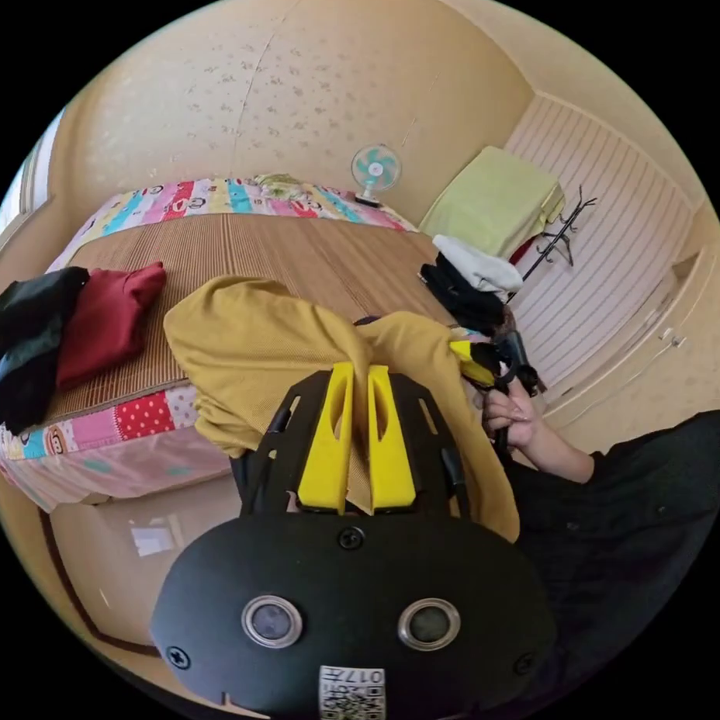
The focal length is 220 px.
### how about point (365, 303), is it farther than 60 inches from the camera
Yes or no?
no

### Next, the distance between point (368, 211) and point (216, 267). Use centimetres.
about 124.9 centimetres

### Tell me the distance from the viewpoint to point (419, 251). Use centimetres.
about 112.0 centimetres

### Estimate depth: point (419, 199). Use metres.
about 1.888 metres

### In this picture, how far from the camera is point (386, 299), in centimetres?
about 69.0 centimetres

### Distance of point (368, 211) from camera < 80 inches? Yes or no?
yes

